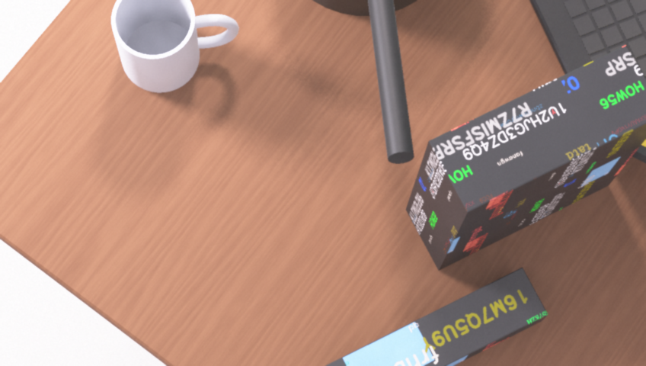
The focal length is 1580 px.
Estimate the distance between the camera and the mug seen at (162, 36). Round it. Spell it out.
one hundred forty-two centimetres
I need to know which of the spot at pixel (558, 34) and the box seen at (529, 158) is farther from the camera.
the spot at pixel (558, 34)
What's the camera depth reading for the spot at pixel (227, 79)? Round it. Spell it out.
one hundred forty-two centimetres
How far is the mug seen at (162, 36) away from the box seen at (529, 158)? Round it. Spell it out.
forty centimetres
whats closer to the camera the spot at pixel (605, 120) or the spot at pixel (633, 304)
the spot at pixel (605, 120)
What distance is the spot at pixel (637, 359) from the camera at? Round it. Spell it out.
one hundred thirty-six centimetres
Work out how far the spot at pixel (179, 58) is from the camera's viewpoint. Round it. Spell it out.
one hundred thirty-five centimetres
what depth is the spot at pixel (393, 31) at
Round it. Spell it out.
one hundred thirty-three centimetres
